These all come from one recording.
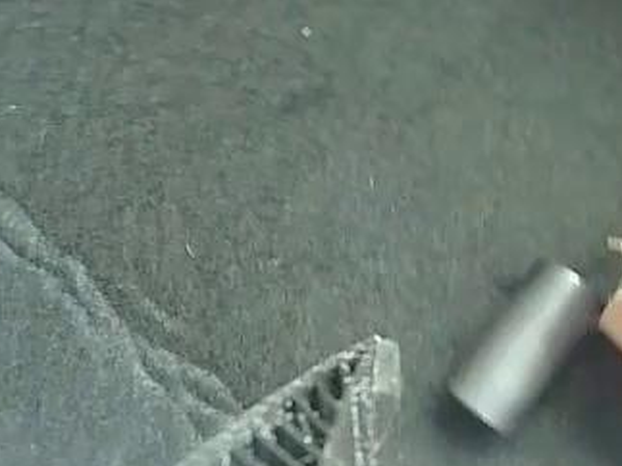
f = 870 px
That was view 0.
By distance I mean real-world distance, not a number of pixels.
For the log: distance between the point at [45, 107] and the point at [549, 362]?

about 0.135 m

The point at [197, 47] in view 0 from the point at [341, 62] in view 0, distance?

about 0.036 m

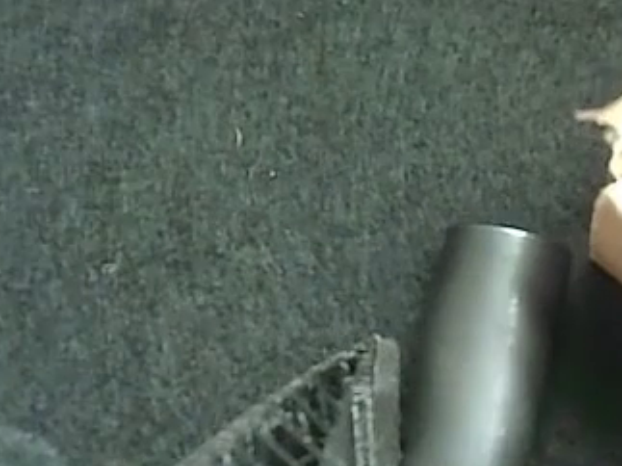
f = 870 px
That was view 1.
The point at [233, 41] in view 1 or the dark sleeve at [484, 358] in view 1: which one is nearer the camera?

the dark sleeve at [484, 358] in view 1

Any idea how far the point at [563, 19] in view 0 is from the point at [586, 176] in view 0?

about 0.039 m

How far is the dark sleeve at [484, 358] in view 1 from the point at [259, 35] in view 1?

about 0.066 m

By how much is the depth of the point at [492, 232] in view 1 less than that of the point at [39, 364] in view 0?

0.085 m

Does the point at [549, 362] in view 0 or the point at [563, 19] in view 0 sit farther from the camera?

the point at [563, 19] in view 0

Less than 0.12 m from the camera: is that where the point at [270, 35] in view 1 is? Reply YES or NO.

NO

